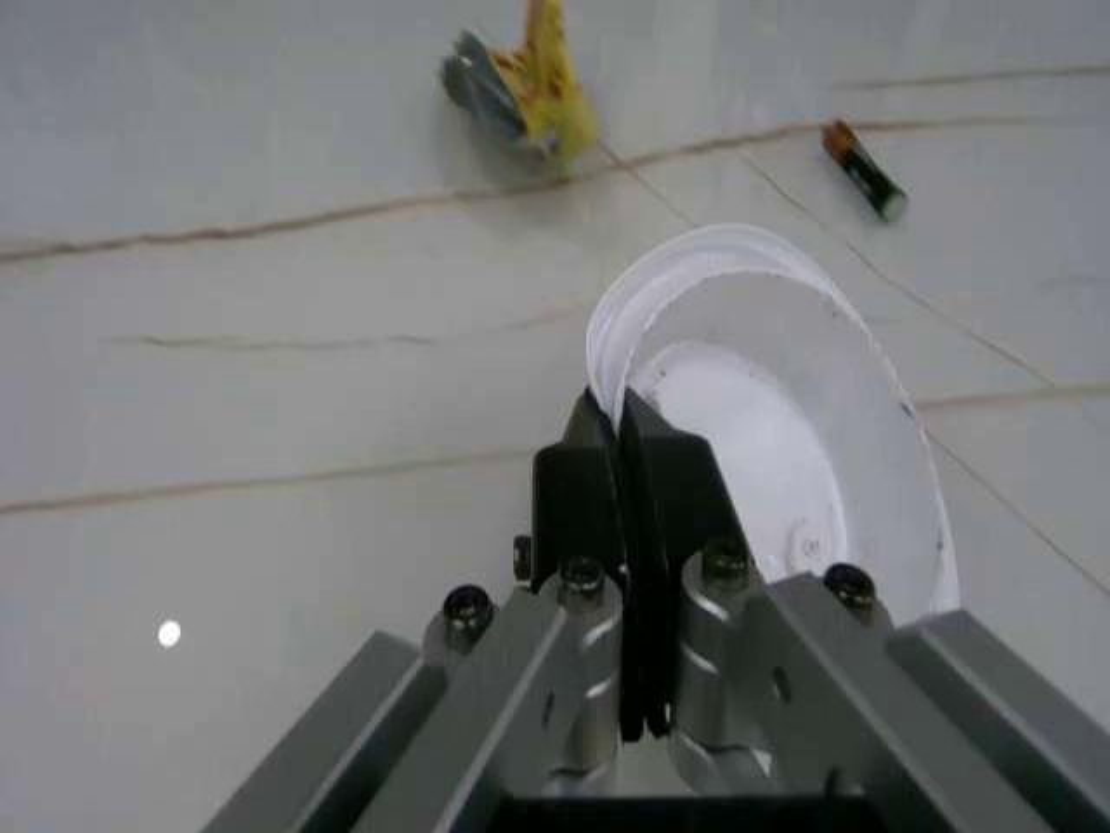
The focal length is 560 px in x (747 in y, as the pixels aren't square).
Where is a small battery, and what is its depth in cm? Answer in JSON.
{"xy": [864, 169], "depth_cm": 22.2}
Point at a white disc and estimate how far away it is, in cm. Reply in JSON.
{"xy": [781, 432], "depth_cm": 15.9}
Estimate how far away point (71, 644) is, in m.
0.142
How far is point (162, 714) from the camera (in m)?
0.133
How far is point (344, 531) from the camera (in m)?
0.156
